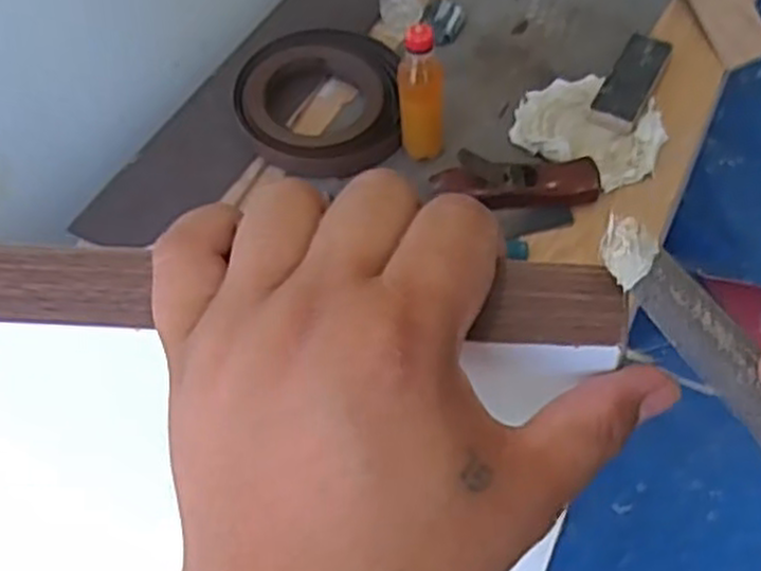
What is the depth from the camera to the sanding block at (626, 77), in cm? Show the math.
Edges: (656, 38), (606, 128)
True span across the line of sight ≈ 13.0 cm
Span in pixels = √((656 − 606)² + (128 − 38)²) = 103 px
Focal length ≈ 810 px
Depth = focal length × true span ÷ span in pixels = 810 × 13.0 ÷ 103 = 102.2 cm
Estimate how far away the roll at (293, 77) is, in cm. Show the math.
Edges: (232, 100), (398, 100)
True span across the line of sight ≈ 20.5 cm
Span in pixels = 398 − 232 = 166 px
Depth = focal length × true span ÷ span in pixels = 810 × 20.5 ÷ 166 = 100.0 cm
